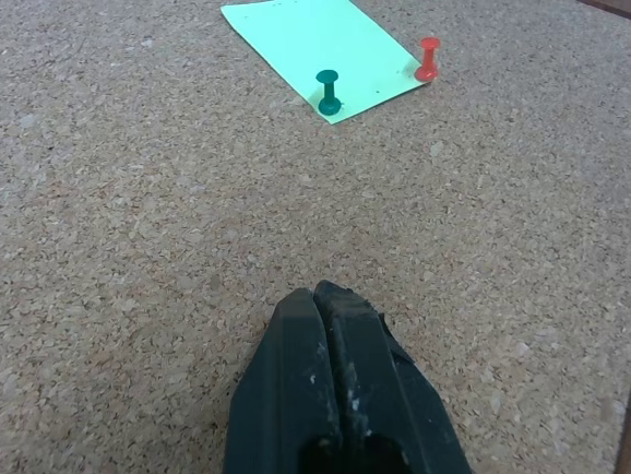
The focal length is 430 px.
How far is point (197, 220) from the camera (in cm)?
11.6
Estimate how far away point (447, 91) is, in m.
0.157
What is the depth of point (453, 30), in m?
0.180
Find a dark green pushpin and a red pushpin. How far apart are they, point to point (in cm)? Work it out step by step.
Dark green pushpin: at (328, 92), depth ~ 14.0 cm
Red pushpin: at (426, 57), depth ~ 14.8 cm
Difference in the image plane ~ 3.9 cm
Depth difference = 14.8 - 14.0 = 0.8 cm
Distance = sqrt(difference in the image plane**2 + depth difference**2) = sqrt(3.9**2 + 0.8**2) = 4.0 cm
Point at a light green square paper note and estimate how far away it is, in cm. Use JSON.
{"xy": [320, 49], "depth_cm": 16.2}
